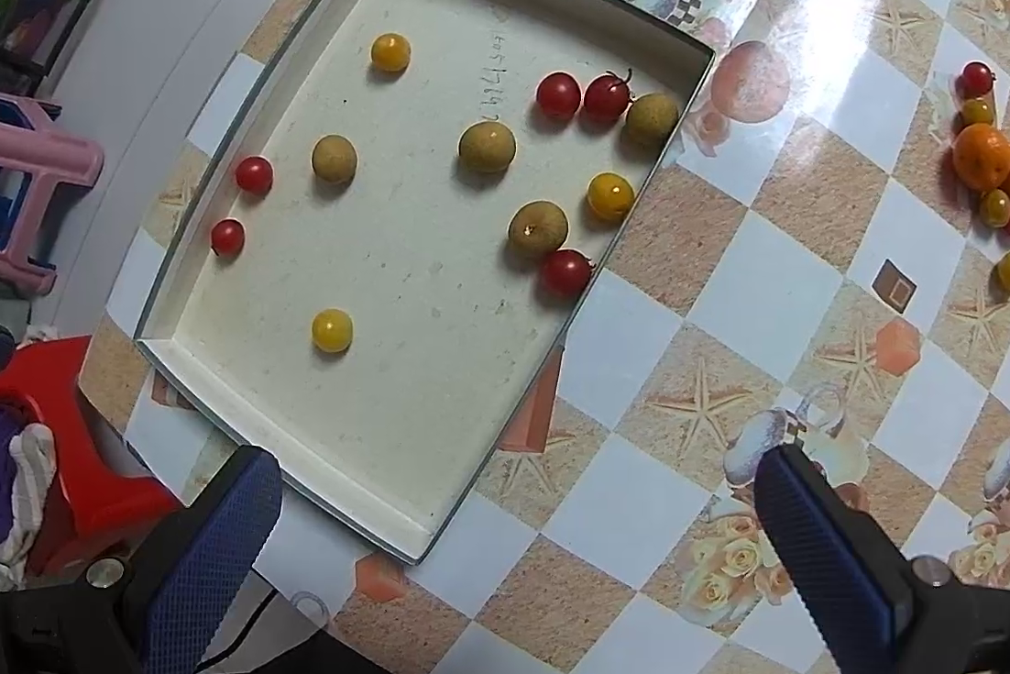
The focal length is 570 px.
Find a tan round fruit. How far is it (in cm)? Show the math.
Location: (537, 229)
Endpoints: (517, 251), (560, 208)
Apparent size = √((560 − 517)² + (251 − 208)²) = 61 px
Real size ≈ 2.7 cm
Distance = focal length × real size / apparent size = 570 × 2.7 / 61 = 25.2 cm
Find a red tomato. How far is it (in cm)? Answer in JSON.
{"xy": [557, 93], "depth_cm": 26.0}
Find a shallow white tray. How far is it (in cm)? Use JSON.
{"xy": [384, 432], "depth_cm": 28.1}
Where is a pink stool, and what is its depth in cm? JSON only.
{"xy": [43, 150], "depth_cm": 83.0}
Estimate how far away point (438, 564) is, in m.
0.275
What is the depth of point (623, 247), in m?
0.274
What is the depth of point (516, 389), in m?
0.274
